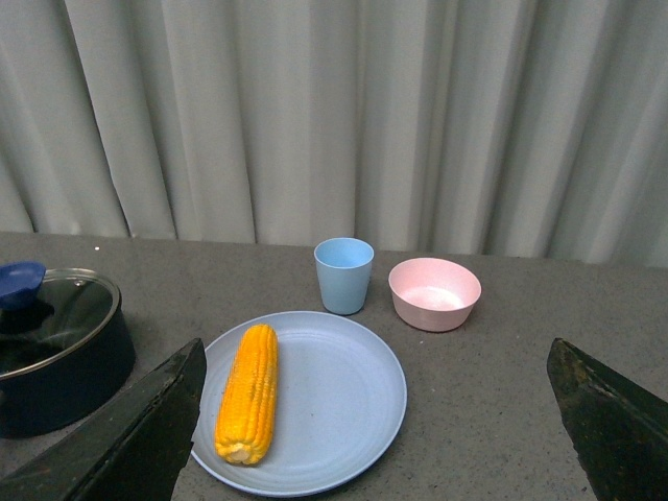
The plate at pixel (334, 396) vs. the corn at pixel (249, 391) — which is nearer the gripper?
(A) the plate
(B) the corn
B

